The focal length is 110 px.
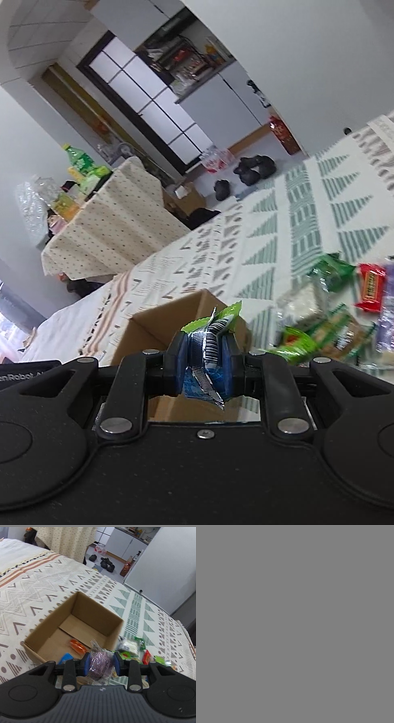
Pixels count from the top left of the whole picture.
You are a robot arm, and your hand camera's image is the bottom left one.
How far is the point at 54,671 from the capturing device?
8.6 cm

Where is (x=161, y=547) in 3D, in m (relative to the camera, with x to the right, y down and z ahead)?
(0.789, -0.989, 0.995)

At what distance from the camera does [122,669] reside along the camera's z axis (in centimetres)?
9.5

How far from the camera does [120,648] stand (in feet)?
1.078

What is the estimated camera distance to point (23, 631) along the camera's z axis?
261mm

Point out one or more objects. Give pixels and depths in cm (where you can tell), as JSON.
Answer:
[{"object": "patterned bedspread", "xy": [27, 594], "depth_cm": 33.7}, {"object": "open cardboard box", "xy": [88, 611], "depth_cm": 31.4}, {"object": "blue packet", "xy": [66, 658]}, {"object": "orange packet", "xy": [77, 646], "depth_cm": 27.9}, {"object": "clear crinkly wrapper", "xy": [101, 663]}]

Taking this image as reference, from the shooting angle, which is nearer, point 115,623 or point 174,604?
point 115,623

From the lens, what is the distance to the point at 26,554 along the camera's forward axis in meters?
0.496

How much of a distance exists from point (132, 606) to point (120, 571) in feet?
5.281

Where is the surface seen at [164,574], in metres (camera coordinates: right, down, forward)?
(0.889, -0.690, 1.215)

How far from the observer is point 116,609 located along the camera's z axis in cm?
47.4

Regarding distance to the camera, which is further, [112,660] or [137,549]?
[137,549]

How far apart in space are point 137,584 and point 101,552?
1239 millimetres

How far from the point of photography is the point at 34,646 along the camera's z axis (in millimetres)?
209

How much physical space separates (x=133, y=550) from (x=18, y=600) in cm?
254.1

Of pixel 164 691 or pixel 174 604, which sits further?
pixel 174 604

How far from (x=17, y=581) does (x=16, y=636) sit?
0.895ft

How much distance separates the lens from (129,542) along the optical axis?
6.269 feet
